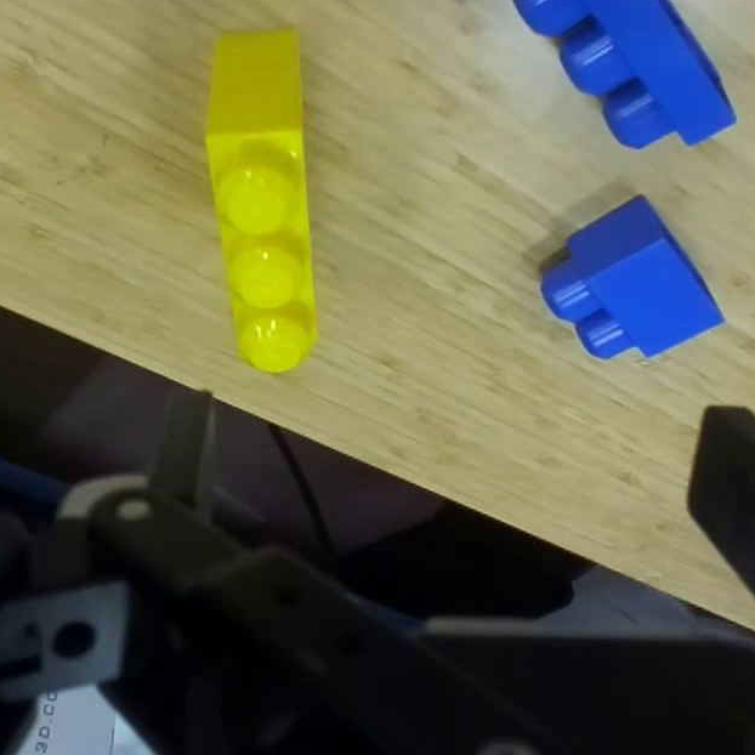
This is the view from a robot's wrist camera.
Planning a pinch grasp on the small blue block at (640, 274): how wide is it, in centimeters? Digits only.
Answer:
5.6
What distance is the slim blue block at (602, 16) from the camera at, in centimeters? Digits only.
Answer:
29.7
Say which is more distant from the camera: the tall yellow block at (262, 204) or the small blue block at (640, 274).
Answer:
small blue block
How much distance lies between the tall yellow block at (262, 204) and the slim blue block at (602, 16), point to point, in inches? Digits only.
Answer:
5.2
